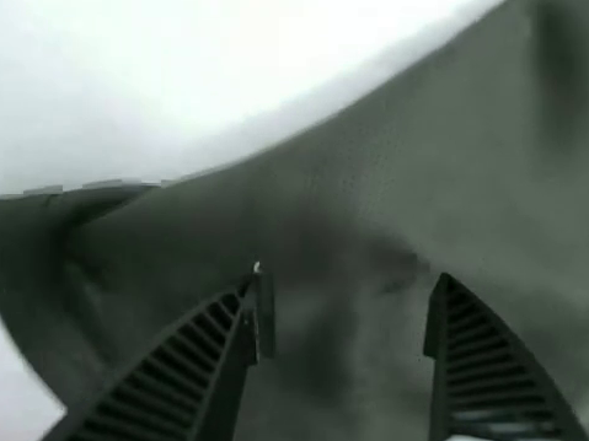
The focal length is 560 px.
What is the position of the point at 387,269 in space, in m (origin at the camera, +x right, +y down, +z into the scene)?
(0.023, 0.012, 0.136)

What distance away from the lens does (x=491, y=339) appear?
101mm

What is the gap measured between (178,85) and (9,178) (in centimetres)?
4.6

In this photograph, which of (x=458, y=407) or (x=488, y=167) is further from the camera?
(x=488, y=167)

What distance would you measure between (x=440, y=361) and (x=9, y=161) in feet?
0.330

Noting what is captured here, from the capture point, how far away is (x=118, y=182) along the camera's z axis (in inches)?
5.06

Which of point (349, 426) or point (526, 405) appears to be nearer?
point (526, 405)

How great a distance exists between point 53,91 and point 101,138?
1.3cm

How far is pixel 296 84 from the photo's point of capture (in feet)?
0.383

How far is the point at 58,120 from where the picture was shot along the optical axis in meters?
0.120

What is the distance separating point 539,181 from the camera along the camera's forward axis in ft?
0.418

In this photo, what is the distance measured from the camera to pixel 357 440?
0.540 ft

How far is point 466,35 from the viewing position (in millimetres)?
112

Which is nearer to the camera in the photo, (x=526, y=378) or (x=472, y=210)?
(x=526, y=378)

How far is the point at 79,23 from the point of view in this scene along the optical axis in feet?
0.361

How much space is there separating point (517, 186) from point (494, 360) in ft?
0.157

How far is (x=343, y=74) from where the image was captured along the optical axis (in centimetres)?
11.6

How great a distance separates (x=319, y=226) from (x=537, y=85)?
55 mm

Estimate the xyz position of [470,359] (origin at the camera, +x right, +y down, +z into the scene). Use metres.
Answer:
(0.030, 0.024, 0.097)

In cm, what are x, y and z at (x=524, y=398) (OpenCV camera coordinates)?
(3.5, 2.7, 8.8)

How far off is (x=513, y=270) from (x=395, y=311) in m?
0.030
